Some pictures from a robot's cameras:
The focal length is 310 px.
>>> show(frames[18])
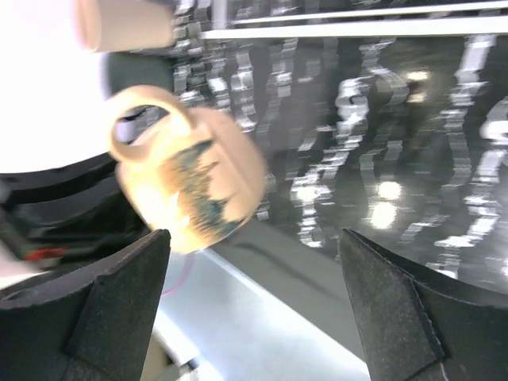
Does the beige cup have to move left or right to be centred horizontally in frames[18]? right
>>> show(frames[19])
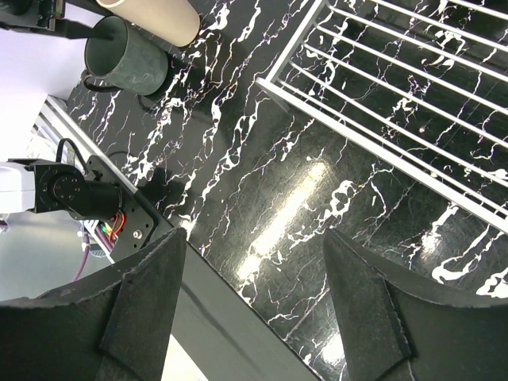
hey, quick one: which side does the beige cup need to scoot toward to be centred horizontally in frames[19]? right
